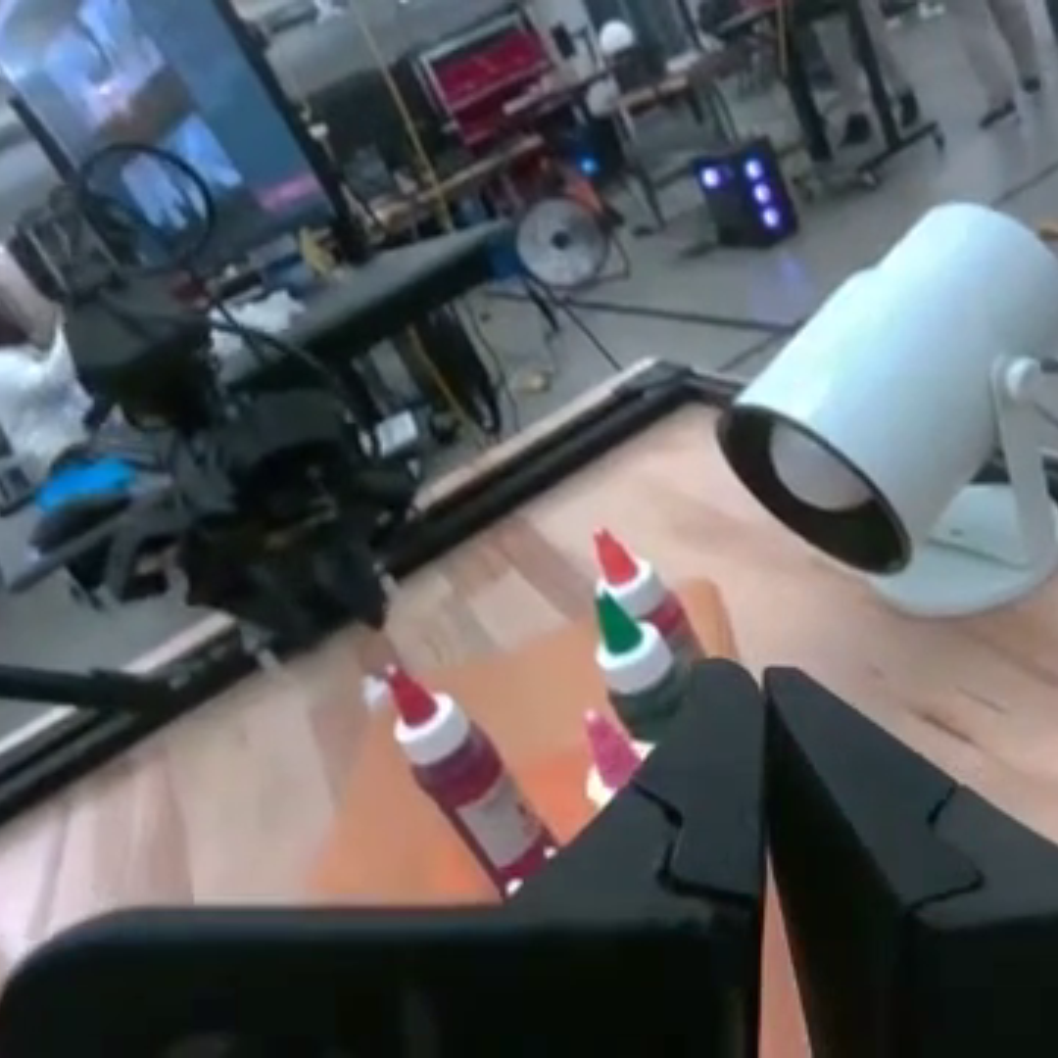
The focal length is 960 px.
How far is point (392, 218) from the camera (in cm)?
444.8
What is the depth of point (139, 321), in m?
0.512
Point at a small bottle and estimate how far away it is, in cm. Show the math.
Position in the image: (465, 780)
Edges: (431, 795), (495, 748)
Apparent span = √((495 - 431)² + (795 - 748)²) = 79 px
Physical span ≈ 3.2 cm
Depth = focal length · physical span / apparent span = 960 · 3.2 / 79 = 38.9 cm
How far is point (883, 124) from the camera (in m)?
4.639
